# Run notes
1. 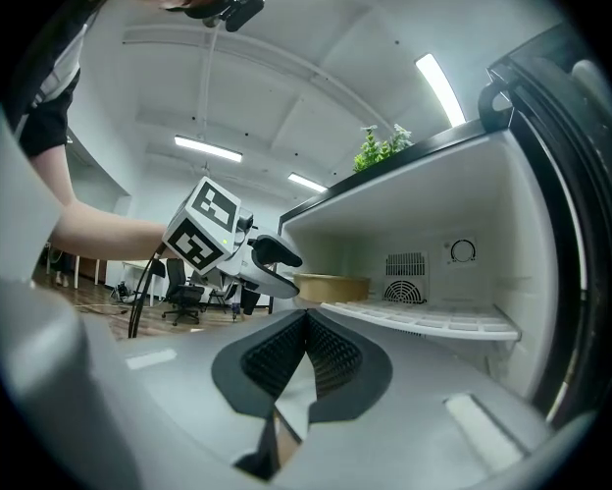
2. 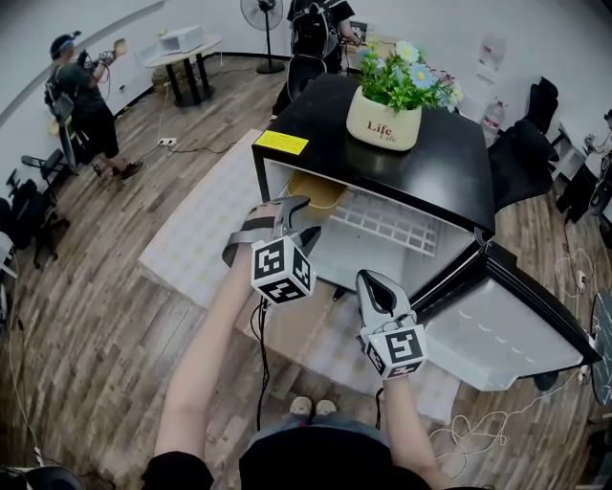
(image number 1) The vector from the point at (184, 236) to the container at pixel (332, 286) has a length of 220 millimeters.
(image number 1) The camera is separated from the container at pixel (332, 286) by 247 millimeters.
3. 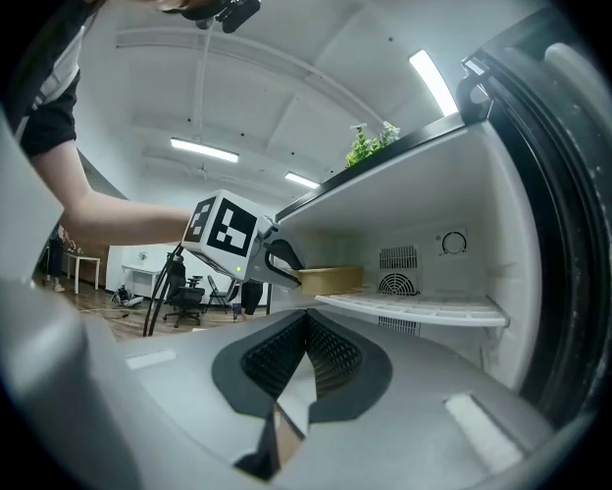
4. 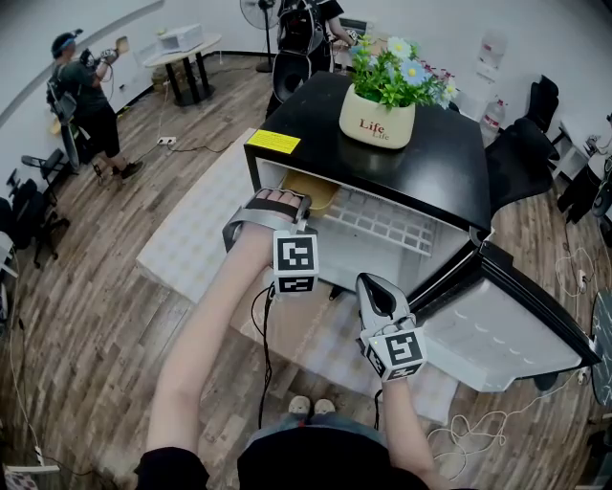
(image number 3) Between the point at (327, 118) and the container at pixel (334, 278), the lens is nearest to the container at pixel (334, 278).
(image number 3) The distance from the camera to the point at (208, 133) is 2091 millimeters.
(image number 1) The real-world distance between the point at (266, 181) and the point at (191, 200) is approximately 3824 millimeters.
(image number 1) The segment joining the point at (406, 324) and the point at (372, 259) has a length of 242 millimeters.
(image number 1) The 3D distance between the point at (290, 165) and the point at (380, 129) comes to 1895 millimeters.
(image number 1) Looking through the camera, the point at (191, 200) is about 120 millimeters away.
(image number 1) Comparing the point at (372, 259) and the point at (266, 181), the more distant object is the point at (266, 181).
